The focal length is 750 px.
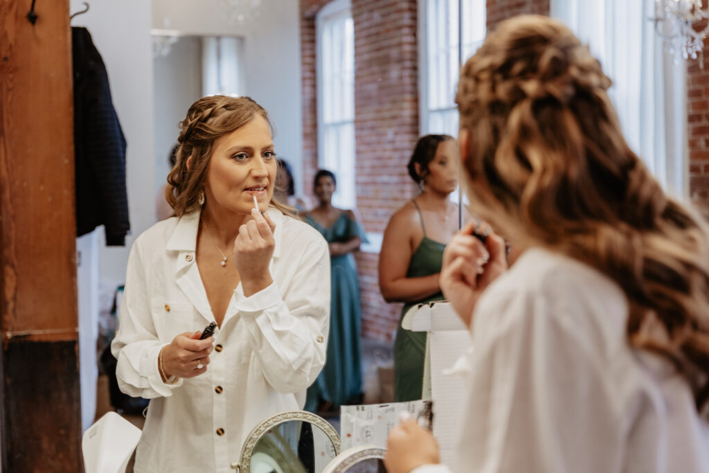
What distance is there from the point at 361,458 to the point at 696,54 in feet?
9.26

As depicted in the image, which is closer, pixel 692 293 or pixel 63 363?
pixel 692 293

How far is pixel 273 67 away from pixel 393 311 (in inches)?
49.6

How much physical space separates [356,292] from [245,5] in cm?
151

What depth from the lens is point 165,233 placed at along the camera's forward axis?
1693 millimetres

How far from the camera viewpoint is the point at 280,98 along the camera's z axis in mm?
2803

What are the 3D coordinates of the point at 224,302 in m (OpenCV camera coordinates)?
(-0.29, 0.15, 1.64)

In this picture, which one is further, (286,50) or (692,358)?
(286,50)

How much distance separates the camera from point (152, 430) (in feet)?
5.39

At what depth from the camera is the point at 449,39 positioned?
3.64 meters

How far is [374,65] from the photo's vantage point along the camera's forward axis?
140 inches

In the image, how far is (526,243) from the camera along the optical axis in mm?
785

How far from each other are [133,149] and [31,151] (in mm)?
1156

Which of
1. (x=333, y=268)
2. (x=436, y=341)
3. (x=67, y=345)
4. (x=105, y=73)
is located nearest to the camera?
(x=436, y=341)

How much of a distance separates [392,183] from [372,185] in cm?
11

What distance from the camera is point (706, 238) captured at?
31.7 inches

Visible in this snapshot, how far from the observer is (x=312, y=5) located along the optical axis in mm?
2846

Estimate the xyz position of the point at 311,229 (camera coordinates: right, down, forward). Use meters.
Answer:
(-0.10, -0.02, 1.70)

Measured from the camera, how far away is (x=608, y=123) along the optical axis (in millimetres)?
777

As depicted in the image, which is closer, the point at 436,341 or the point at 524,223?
the point at 524,223

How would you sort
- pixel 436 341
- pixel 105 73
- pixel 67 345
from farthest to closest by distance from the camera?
pixel 105 73 → pixel 67 345 → pixel 436 341

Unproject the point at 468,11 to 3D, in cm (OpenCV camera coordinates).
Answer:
(53, -105, 347)

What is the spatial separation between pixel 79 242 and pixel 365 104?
1.42 metres
